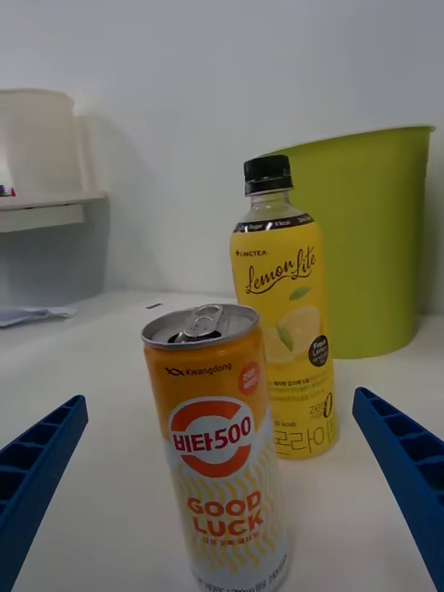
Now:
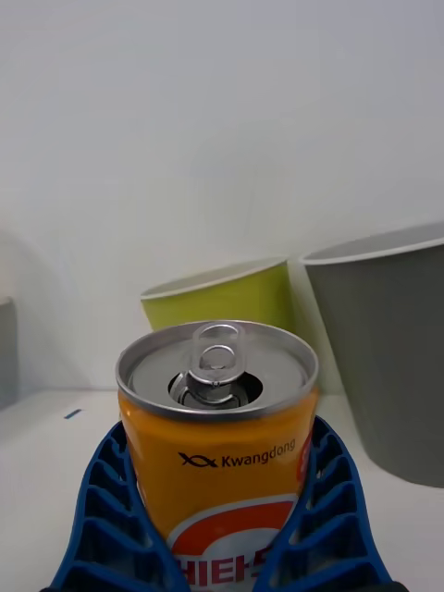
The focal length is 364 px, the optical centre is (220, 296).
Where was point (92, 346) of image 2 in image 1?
[178, 246]
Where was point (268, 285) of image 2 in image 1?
[406, 149]
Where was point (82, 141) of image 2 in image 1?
[197, 8]
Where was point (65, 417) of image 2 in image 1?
[147, 307]
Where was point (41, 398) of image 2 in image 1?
[124, 293]
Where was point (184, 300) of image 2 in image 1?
[305, 152]
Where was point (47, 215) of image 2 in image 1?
[150, 102]
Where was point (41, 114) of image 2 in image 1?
out of view
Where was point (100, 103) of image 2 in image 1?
out of view
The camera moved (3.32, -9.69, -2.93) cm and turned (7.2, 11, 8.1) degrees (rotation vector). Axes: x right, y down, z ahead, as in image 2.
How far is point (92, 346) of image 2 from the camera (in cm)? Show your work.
In image 1: (178, 246)
Lens distortion: small
Without the rotation = (178, 246) rotated by (-7.2, -11, -8.1) degrees = (102, 303)
Parallax in y = 303 - 346 = -43 px
Pixels from centre = 303 - 296 = 7 px
Depth = (focal length × move down - pixels from centre × move ahead) / parallax = (364 × (-9.69) - 7 × (-2.93)) / (-43) = (-3527.16 - (-20.51)) / (-43) = -3506.65 / (-43) = 81.5 cm
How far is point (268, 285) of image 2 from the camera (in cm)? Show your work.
In image 1: (406, 149)
Lens distortion: small
Without the rotation = (406, 149) rotated by (-7.2, -11, -8.1) degrees = (303, 191)
Parallax in y = 191 - 285 = -94 px
Pixels from centre = 191 - 296 = -105 px
Depth = (focal length × move down - pixels from centre × move ahead) / parallax = (364 × (-9.69) - (-105) × (-2.93)) / (-94) = (-3527.16 - 307.65) / (-94) = -3834.81 / (-94) = 40.8 cm
